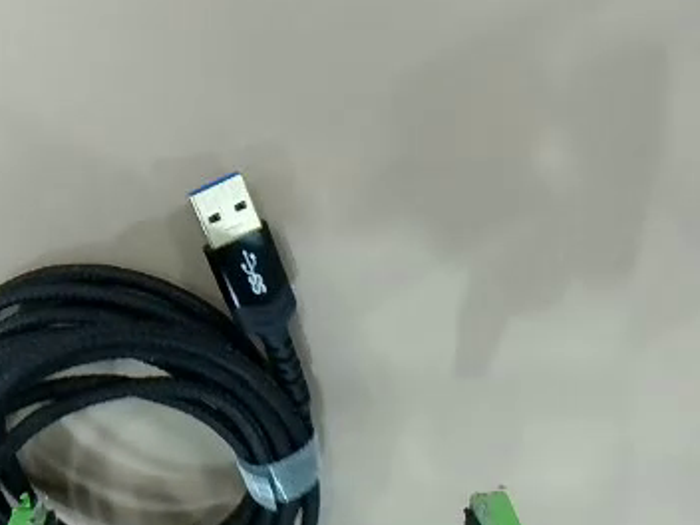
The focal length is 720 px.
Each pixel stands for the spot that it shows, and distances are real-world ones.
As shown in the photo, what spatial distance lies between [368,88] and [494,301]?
5.8cm

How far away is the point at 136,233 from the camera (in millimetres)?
154

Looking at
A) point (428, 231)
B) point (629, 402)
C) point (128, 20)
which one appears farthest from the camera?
point (629, 402)

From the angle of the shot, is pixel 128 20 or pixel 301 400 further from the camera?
pixel 301 400

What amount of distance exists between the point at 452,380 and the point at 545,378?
0.081 ft

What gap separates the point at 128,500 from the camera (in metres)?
0.19

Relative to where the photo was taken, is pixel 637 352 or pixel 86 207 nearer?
pixel 86 207

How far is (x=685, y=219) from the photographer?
6.38 inches

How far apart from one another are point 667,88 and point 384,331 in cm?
8.6

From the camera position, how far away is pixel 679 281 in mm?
169

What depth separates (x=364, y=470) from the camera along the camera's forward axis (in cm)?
18.7

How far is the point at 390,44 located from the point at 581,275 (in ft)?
0.23

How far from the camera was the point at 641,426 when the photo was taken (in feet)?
0.61

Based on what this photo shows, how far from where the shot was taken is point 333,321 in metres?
0.17

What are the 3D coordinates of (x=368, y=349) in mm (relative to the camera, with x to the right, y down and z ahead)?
(5, 20, 171)

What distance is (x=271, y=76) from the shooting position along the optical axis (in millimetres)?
143

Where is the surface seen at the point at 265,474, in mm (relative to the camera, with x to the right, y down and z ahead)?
(-19, 48, 158)
